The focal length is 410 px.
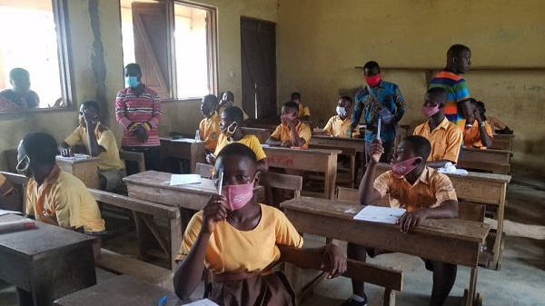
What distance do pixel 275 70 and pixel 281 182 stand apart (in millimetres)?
6944

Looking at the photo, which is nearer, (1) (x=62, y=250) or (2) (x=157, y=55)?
(1) (x=62, y=250)

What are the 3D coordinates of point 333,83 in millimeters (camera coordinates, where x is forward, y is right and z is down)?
(9172, 1364, -1536)

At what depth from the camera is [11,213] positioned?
2.23 m

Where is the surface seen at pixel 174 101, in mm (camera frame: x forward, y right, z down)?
(6902, -1635, -867)

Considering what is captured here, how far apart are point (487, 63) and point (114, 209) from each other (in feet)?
22.5

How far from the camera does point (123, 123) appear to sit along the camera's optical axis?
4711 mm

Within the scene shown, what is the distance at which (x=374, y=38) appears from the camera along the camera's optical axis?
8.58 metres

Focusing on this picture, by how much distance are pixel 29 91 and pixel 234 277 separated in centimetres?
441

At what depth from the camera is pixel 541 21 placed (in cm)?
705

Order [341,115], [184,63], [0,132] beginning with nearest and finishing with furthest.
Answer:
[0,132], [341,115], [184,63]

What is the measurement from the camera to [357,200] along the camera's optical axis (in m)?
2.95

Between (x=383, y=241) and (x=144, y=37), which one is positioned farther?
(x=144, y=37)

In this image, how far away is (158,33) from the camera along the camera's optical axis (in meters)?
6.68

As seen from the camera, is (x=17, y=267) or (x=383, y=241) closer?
(x=17, y=267)

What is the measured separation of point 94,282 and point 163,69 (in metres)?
5.37

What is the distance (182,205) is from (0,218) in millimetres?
1221

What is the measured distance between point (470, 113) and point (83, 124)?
389cm

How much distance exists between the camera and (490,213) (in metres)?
4.45

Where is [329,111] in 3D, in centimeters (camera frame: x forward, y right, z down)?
(929, 128, -94)

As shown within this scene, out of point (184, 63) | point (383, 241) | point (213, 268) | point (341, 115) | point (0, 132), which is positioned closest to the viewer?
point (213, 268)

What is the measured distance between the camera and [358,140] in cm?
526

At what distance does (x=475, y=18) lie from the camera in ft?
24.9
